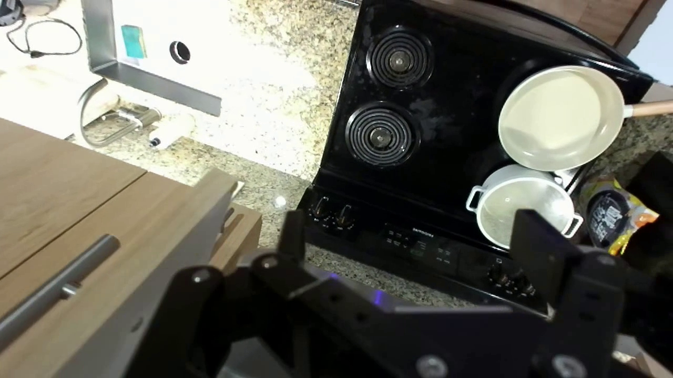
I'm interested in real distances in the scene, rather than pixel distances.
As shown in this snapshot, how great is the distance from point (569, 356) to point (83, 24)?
1488 millimetres

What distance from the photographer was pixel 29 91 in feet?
4.256

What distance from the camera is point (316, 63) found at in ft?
3.731

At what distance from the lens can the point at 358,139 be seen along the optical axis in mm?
1188

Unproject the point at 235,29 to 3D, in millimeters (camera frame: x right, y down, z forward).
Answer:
(-308, -479, 1146)

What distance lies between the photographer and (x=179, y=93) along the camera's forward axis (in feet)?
4.328

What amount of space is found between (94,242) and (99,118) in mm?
902

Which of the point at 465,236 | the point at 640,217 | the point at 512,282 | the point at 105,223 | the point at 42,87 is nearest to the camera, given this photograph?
the point at 105,223

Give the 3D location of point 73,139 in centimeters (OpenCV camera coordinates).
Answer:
(-80.8, -15.3, 117.5)

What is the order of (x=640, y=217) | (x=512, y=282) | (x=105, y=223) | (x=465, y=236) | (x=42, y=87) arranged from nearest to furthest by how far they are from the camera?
(x=105, y=223), (x=640, y=217), (x=512, y=282), (x=465, y=236), (x=42, y=87)

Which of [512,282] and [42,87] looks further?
[42,87]

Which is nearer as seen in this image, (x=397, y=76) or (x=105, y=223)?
(x=105, y=223)

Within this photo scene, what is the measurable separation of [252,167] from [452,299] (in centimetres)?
78.1

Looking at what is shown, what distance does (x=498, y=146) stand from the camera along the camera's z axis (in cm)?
110.6

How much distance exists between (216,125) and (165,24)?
343 millimetres

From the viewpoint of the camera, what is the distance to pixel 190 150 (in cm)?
134.2

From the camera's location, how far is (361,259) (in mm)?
1085

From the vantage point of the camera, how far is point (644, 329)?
114mm

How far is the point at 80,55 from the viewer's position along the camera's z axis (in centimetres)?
130.6

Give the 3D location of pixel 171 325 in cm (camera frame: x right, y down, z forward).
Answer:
(-3.9, 3.1, 8.9)

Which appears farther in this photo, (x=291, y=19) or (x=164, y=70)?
(x=164, y=70)

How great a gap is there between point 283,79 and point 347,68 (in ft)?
0.727

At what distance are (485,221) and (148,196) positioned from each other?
0.862m
